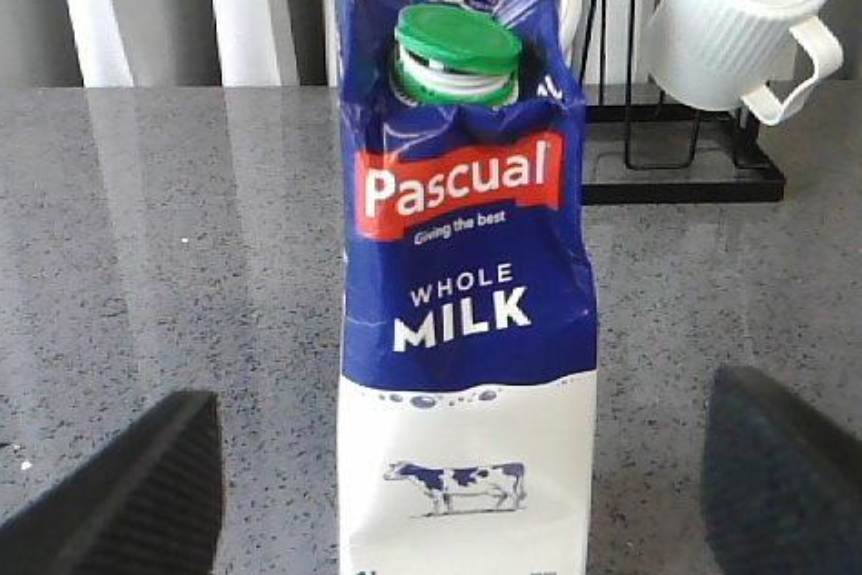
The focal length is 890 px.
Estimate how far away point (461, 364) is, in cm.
22.5
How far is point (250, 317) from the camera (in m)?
0.439
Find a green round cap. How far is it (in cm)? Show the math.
Position in the image: (457, 37)
Opposite edges: (398, 17), (518, 57)
Span in the image = sqrt((518 - 398)**2 + (57 - 17)**2) = 126 px
Real span ~ 3.0 cm
Depth = focal length * real span / span in the image = 890 * 3.0 / 126 = 21.2 cm
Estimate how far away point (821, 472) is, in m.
0.084
